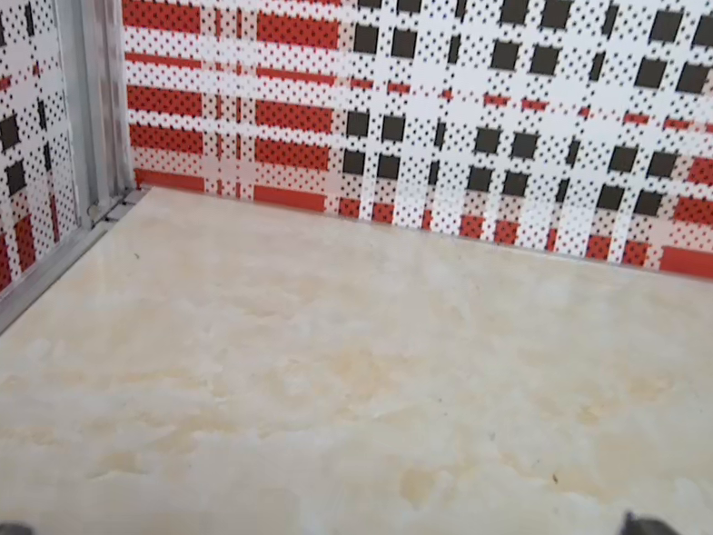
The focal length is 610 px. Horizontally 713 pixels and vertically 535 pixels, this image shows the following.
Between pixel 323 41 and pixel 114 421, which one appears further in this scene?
pixel 323 41

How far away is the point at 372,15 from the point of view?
1.541 feet

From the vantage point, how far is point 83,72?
482mm

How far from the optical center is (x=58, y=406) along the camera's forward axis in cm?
31.8

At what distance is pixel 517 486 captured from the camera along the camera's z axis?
0.315m

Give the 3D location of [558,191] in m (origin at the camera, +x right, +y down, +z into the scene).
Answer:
(0.171, -0.064, 0.532)

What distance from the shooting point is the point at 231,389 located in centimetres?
34.3

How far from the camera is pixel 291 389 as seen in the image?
34.8 cm

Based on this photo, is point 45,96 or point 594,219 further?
point 594,219

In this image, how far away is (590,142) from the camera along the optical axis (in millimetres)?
507

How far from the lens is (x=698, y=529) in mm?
307

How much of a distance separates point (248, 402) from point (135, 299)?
116mm

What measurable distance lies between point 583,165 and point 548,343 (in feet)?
0.584

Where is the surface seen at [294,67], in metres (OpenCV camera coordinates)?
(-0.053, -0.158, 0.497)

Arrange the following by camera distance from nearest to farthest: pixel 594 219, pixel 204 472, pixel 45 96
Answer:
pixel 204 472 < pixel 45 96 < pixel 594 219

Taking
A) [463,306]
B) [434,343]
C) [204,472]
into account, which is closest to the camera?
[204,472]

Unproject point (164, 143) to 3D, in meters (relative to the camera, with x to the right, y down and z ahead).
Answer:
(-0.177, -0.107, 0.544)

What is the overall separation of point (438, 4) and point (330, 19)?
0.085 m

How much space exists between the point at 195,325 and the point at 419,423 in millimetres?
148

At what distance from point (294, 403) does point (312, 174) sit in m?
0.252

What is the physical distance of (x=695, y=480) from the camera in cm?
33.2

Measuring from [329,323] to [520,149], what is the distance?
0.760ft
